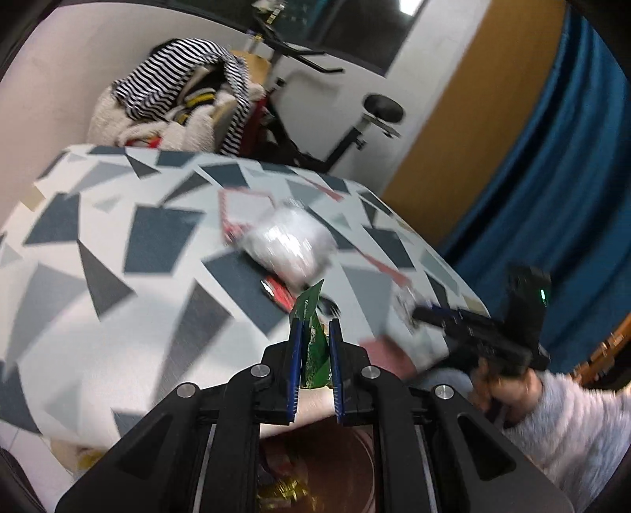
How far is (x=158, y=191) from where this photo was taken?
1.132 feet

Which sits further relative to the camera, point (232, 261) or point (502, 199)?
point (502, 199)

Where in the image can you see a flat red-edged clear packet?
(245,209)

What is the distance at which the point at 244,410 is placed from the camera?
6.0 cm

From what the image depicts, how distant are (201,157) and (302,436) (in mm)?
673

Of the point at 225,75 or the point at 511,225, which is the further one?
the point at 225,75

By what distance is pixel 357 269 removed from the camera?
0.402m

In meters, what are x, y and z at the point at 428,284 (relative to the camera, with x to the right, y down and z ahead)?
(0.240, 0.046, 0.467)

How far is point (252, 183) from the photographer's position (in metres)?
0.490

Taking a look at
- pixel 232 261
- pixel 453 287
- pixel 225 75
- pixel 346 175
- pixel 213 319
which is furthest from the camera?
pixel 346 175

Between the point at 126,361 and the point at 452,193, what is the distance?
3.046 feet

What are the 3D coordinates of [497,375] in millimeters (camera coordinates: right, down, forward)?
(213, 131, 198)

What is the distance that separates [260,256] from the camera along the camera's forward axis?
290mm

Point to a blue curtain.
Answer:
(552, 190)

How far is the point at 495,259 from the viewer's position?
510mm

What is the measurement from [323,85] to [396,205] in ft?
2.952

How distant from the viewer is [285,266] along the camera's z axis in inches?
11.21

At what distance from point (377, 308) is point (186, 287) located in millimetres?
262

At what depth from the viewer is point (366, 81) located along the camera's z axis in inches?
41.36
